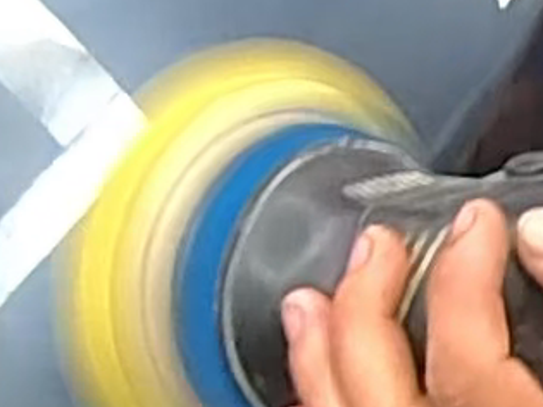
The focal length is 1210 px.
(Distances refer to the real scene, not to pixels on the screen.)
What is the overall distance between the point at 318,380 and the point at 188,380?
0.062 m

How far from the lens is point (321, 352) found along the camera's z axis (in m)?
0.318

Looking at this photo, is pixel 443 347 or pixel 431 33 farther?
pixel 431 33

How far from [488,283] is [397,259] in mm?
29

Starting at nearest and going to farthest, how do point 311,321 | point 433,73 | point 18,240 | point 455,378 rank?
point 455,378, point 311,321, point 433,73, point 18,240

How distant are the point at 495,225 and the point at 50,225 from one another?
536 millimetres

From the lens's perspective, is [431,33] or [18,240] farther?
[18,240]

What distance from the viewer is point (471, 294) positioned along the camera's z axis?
0.285 metres

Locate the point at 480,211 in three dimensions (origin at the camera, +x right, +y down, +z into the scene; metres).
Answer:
(0.051, 0.002, 0.295)

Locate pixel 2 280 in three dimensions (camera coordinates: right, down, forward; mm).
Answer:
(-178, 51, 802)

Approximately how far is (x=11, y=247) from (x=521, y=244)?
562 millimetres

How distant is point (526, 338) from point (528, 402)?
3.1 cm

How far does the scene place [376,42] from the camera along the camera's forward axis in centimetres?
48.4

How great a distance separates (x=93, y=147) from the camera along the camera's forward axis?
2.580 ft

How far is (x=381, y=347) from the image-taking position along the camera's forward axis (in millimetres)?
298

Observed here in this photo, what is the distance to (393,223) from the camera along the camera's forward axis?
31.9 centimetres

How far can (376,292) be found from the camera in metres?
0.303

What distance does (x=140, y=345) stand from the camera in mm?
362

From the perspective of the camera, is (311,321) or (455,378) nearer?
(455,378)

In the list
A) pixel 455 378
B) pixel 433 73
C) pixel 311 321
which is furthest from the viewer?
pixel 433 73

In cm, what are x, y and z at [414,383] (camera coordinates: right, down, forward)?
(3.5, 4.4, 29.6)

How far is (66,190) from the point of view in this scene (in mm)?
788
